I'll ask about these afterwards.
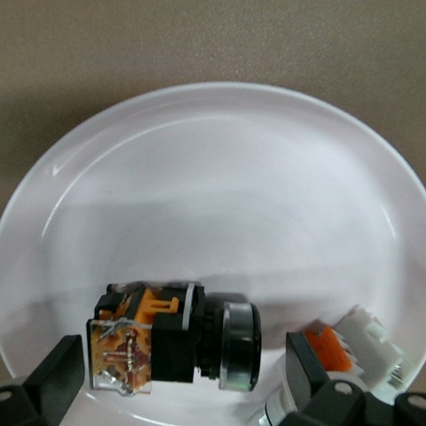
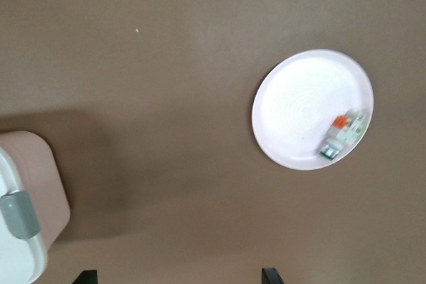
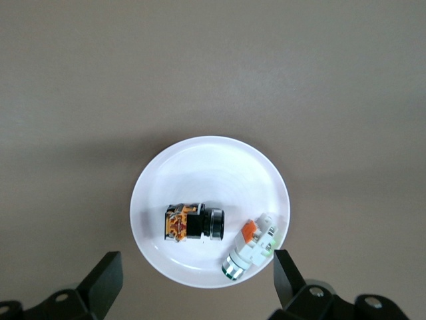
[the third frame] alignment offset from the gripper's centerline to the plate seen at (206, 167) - 0.2 cm right; 3.5 cm up
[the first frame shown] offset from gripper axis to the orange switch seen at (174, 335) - 0.2 cm left; 1.9 cm up
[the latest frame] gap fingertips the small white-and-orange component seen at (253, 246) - 14.0 cm
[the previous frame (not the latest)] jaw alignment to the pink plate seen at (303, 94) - 18.1 cm right; 15.2 cm up
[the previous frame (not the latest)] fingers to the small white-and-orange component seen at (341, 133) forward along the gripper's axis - 26.8 cm
